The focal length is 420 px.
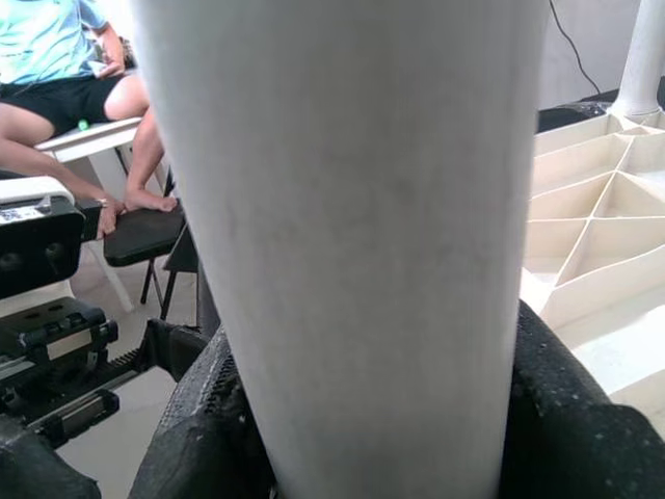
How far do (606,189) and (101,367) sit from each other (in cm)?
34.9

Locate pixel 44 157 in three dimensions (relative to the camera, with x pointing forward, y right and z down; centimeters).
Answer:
(113.3, -77.1, -23.4)

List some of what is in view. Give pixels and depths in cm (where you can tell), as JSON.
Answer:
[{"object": "leg", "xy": [364, 230], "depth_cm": 4.7}, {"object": "seated person", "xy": [62, 73]}]

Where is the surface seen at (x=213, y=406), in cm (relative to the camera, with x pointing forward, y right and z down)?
(6.0, -1.7, 2.3)

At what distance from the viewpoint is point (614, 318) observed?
0.232 m

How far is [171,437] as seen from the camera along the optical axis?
57mm

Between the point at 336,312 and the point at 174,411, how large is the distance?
30 mm

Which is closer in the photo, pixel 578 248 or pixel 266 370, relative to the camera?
pixel 266 370

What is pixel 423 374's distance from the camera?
0.168ft

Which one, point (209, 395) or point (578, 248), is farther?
point (578, 248)

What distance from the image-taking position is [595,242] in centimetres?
27.9

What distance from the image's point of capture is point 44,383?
19.4cm

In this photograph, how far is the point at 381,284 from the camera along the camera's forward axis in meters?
0.049

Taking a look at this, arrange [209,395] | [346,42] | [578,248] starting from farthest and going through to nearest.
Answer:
[578,248]
[209,395]
[346,42]

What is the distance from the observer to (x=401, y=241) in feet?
0.155

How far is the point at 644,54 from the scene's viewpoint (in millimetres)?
529

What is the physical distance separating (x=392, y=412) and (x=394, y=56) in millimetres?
40
